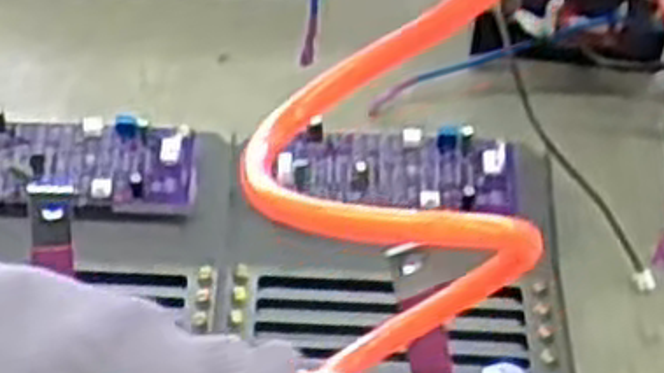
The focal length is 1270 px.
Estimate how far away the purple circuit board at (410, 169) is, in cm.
59.1
